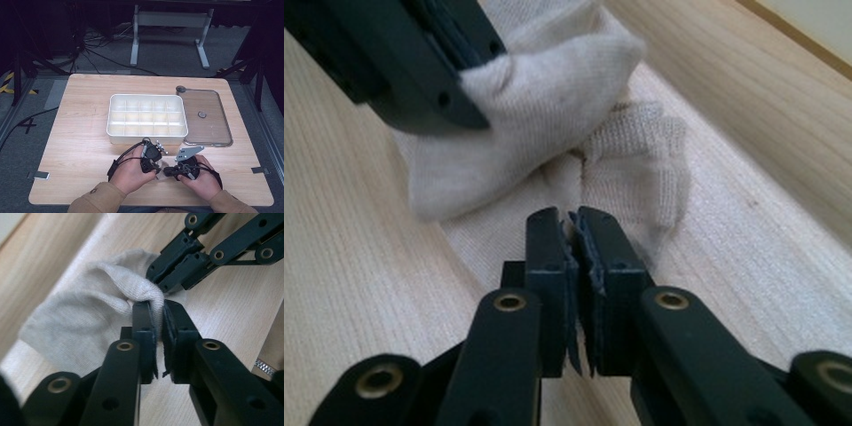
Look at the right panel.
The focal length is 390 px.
In the comparison between the spot at [822, 137] and the spot at [455, 173], the closer to the camera is the spot at [455, 173].
The distance between the lens and the spot at [692, 247] is 12 cm.
The spot at [755, 75] is at a depth of 14 cm.
The image puts the spot at [355, 187] at a depth of 14 cm.
distance from the spot at [455, 173] to the spot at [646, 50] is roughly 9 cm
